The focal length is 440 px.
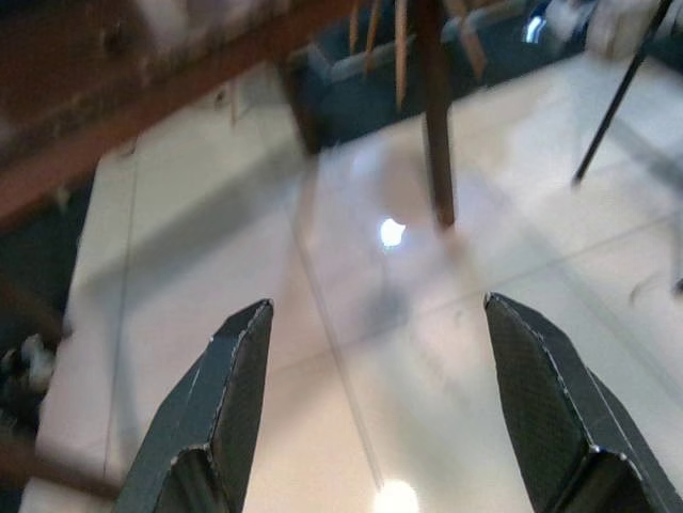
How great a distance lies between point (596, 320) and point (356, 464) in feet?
1.909

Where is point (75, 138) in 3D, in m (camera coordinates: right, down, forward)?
(-0.295, -0.128, 0.471)

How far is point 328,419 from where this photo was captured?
2.978 feet

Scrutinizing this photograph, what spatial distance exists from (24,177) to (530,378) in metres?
0.540

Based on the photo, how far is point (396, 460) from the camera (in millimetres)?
835

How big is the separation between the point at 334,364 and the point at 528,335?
92.4 cm

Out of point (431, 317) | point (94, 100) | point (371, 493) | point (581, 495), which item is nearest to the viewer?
point (581, 495)

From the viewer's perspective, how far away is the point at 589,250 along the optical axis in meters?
1.029

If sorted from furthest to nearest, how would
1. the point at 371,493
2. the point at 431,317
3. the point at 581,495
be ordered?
the point at 431,317 → the point at 371,493 → the point at 581,495

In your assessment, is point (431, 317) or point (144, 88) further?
point (431, 317)

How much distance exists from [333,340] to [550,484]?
96.1 centimetres

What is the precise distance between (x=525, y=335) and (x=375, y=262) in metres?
1.063

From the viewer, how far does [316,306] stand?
3.603 feet

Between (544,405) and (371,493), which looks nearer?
(544,405)

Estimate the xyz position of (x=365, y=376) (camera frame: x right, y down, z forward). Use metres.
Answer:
(0.043, 0.263, 0.949)

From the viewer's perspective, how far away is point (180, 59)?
501mm

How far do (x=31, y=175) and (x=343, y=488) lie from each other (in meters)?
0.717

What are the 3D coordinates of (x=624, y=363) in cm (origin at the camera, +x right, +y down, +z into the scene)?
(55.3, 21.4, 85.9)

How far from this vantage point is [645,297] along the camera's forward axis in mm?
929

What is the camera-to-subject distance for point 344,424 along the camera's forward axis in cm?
89.4

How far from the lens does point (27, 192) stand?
465 mm

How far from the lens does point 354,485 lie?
82.1cm
